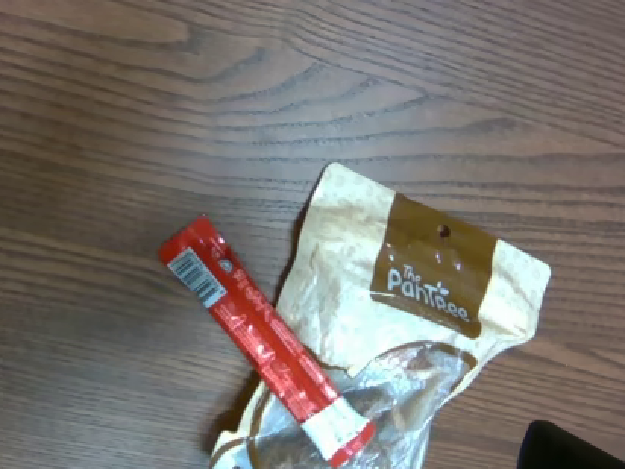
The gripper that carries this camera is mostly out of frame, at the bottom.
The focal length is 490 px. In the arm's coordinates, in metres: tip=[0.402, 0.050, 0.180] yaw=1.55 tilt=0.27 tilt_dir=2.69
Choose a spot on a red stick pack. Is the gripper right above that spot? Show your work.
Red stick pack: pixel (196, 255)
Going straight down, the gripper lands at: (209, 269)
Gap right in the picture ≈ -0.006 m
Gap up in the picture ≈ 0.007 m
Picture right, in the arm's axes = (cos(yaw), sin(yaw)) = (cos(1.55), sin(1.55)) = (0.021, 1.000)
Picture up, in the arm's axes = (-sin(yaw), cos(yaw)) = (-1.000, 0.021)
Move = gap right × picture right + gap up × picture up = -0.006 × (0.021, 1.000) + 0.007 × (-1.000, 0.021) = (-0.007, -0.006) m
Target = tip + move = (0.402, 0.050) + (-0.007, -0.006) = (0.395, 0.044) m
Distance to move = √((-0.007)² + (-0.006)²) = 0.009 m
Lined up (within 0.02 m)? 0.009 < 0.02, so yes
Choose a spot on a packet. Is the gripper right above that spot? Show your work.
Packet: pixel (413, 293)
Going straight down, the gripper lands at: (209, 269)
Gap right in the picture ≈ 0.108 m
Gap up in the picture ≈ -0.011 m
Picture right, in the arm's axes = (cos(yaw), sin(yaw)) = (cos(1.55), sin(1.55)) = (0.021, 1.000)
Picture up, in the arm's axes = (-sin(yaw), cos(yaw)) = (-1.000, 0.021)
Move = gap right × picture right + gap up × picture up = 0.108 × (0.021, 1.000) + (-0.011) × (-1.000, 0.021) = (0.013, 0.108) m
Target = tip + move = (0.402, 0.050) + (0.013, 0.108) = (0.415, 0.158) m
Distance to move = √(0.013² + 0.108²) = 0.109 m
Lined up (within 0.02 m)? 0.109 ≥ 0.02, so no
